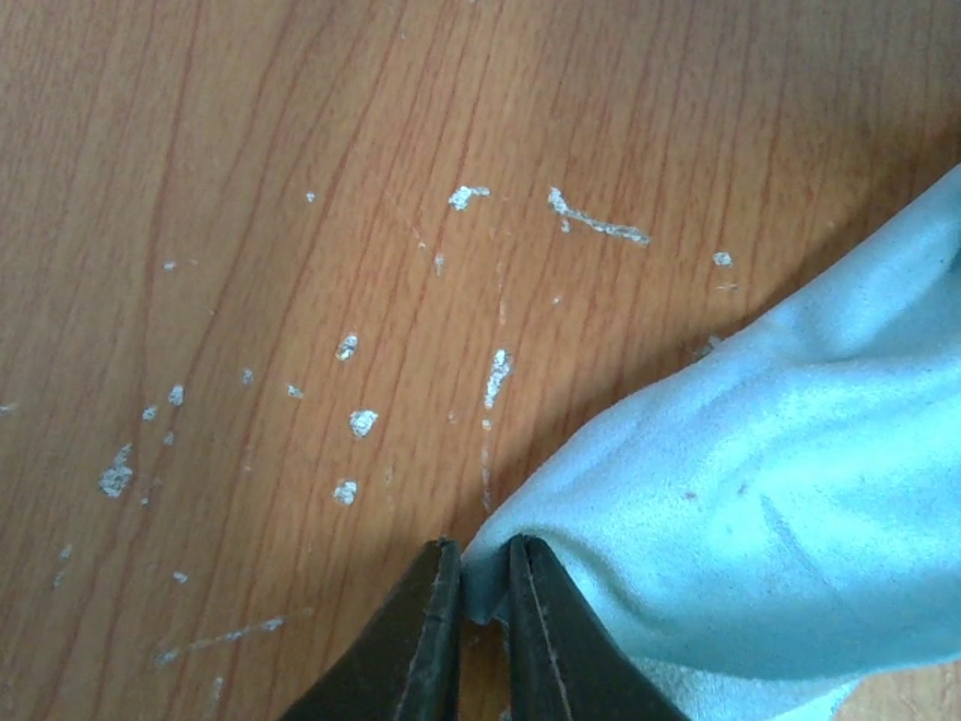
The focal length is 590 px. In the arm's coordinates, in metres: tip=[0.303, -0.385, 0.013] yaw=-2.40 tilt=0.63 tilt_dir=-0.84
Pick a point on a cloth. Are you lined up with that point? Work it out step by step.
Cloth: pixel (750, 497)
Going straight down, the gripper lands at: (483, 577)
Offset right in the picture ≈ 0.041 m
Offset up in the picture ≈ 0.012 m
Picture right, in the arm's axes = (cos(yaw), sin(yaw)) = (cos(-2.40), sin(-2.40)) = (-0.737, -0.675)
Picture up, in the arm's axes = (-sin(yaw), cos(yaw)) = (0.675, -0.737)
Move = offset right × picture right + offset up × picture up = 0.041 × (-0.737, -0.675) + 0.012 × (0.675, -0.737) = (-0.022, -0.037) m
Target = tip + move = (0.303, -0.385) + (-0.022, -0.037) = (0.281, -0.422) m
Distance to move = √((-0.022)² + (-0.037)²) = 0.043 m
Lined up (within 0.02 m)? 0.043 ≥ 0.02, so no
